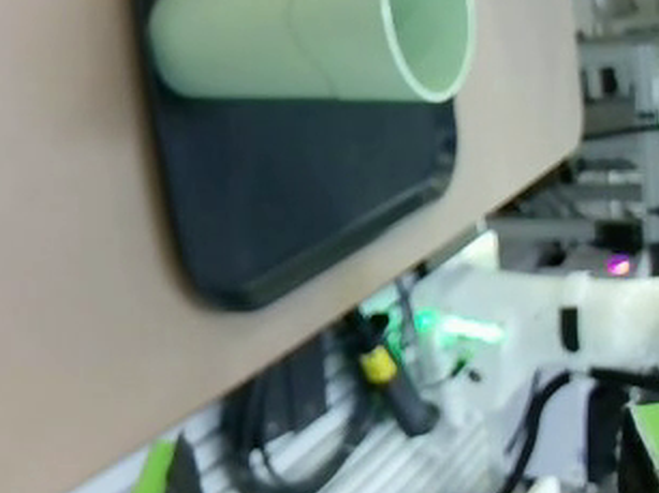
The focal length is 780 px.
1. Which is at less depth: the tray near (290, 174) or the cups near (314, 22)?
[a] the cups
[b] the tray
[a] the cups
2. How much extra distance from the camera does the point at (602, 159) have compared with the point at (610, 333)?
[a] 87.4 centimetres
[b] 149.3 centimetres
[c] 51.1 centimetres
[d] 255.1 centimetres
[b] 149.3 centimetres
3. distance camera the point at (44, 307)
[a] 36.7 centimetres
[b] 85.2 centimetres
[c] 55.9 centimetres
[a] 36.7 centimetres
4. How far is the point at (430, 243) from where the picture was taken?
[a] 32.8 centimetres
[b] 67.6 centimetres
[b] 67.6 centimetres
